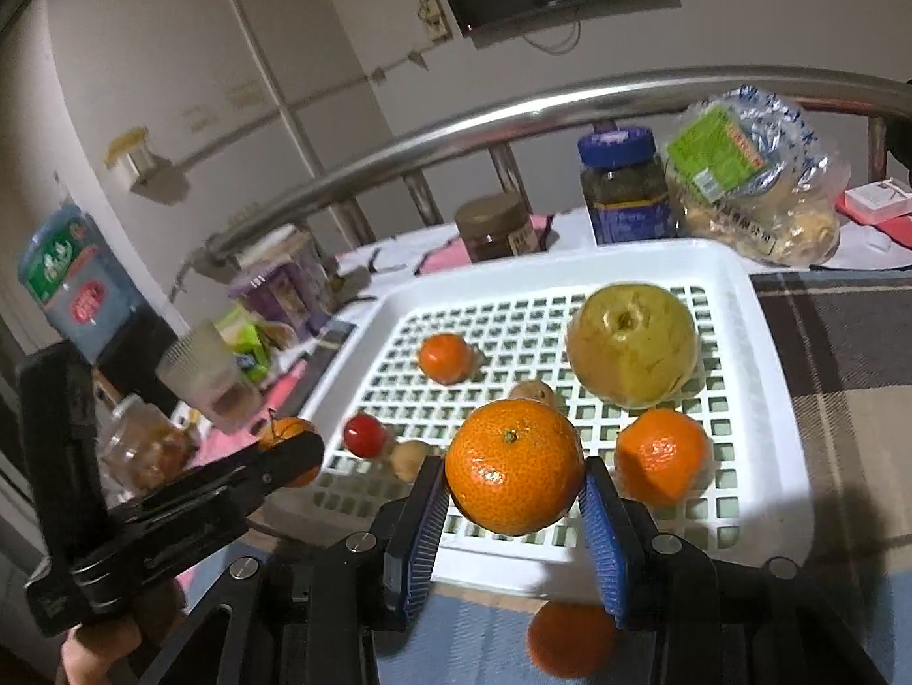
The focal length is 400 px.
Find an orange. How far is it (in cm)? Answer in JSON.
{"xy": [516, 467], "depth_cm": 10.1}
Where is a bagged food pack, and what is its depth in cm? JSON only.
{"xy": [754, 183], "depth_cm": 25.5}
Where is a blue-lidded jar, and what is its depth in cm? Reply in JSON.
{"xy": [623, 186], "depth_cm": 27.8}
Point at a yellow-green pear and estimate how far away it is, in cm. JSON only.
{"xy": [633, 343], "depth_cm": 17.7}
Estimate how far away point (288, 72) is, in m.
0.948
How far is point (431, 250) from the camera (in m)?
0.509
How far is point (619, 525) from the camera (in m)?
0.085
